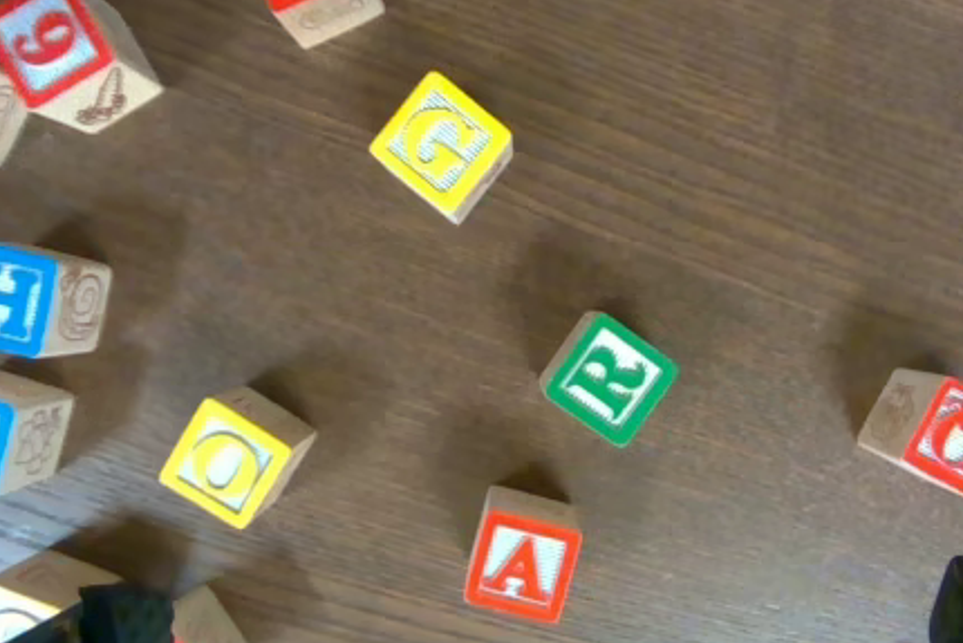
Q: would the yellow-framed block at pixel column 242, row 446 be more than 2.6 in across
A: No
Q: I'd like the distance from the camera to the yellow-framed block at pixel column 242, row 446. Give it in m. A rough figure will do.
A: 0.22 m from the camera.
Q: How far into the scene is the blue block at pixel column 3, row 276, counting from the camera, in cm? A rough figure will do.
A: Around 21 cm.
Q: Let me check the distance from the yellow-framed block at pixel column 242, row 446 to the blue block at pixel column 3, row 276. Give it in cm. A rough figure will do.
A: approx 9 cm
